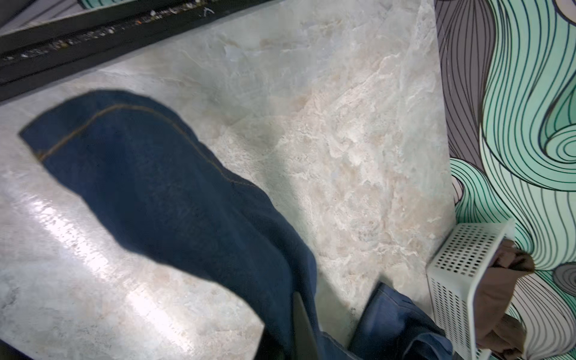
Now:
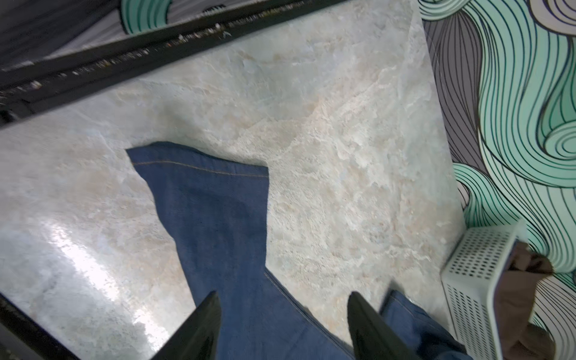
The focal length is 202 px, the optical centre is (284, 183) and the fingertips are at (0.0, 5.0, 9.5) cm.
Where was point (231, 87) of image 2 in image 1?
[211, 79]
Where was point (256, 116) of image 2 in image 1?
[240, 112]
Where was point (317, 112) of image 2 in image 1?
[309, 106]
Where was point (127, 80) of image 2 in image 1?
[85, 70]
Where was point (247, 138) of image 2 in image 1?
[229, 136]
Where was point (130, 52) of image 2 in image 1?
[91, 30]
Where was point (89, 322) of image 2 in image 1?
[57, 335]
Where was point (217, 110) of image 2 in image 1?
[195, 105]
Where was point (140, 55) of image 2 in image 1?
[104, 35]
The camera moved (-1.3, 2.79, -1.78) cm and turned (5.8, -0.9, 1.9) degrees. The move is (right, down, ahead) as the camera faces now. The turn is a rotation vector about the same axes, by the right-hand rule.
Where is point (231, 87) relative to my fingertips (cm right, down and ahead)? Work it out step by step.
In image 1: (211, 79)
Lens distortion: small
Without the rotation = (211, 79) rotated by (-5.8, 0.9, -1.9) degrees = (215, 106)
Parallax in y = 106 - 87 = 19 px
Pixels from centre = 106 - 183 = -77 px
Depth = (focal length * move down - pixels from centre * move ahead) / parallax = (202 * 2.79 - (-77) * (-1.78)) / 19 = (563.58 - 137.06) / 19 = 426.52 / 19 = 22.4 cm
Right of the camera ≈ -5.9 cm
Down from the camera ≈ -10.0 cm
Offset = (right, down, depth) - fingertips = (-5.9, -10.0, 22.4) - (0.0, 5.0, 9.5) = (-5.9, -15.0, 12.9) cm
If I closed now, would that point be between the fingertips? no
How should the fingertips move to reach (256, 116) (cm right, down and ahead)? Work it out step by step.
In image 1: (240, 112)
Lens distortion: small
Without the rotation = (240, 112) rotated by (-5.8, 0.9, -1.9) degrees = (243, 136)
Parallax in y = 136 - 116 = 20 px
Pixels from centre = 136 - 183 = -47 px
Depth = (focal length * move down - pixels from centre * move ahead) / parallax = (202 * 2.79 - (-47) * (-1.78)) / 20 = (563.58 - 83.66) / 20 = 479.92 / 20 = 24.0 cm
Right of the camera ≈ -3.3 cm
Down from the camera ≈ -7.5 cm
Offset = (right, down, depth) - fingertips = (-3.3, -7.5, 24.0) - (0.0, 5.0, 9.5) = (-3.3, -12.5, 14.5) cm
If I closed now, would that point be between the fingertips? no
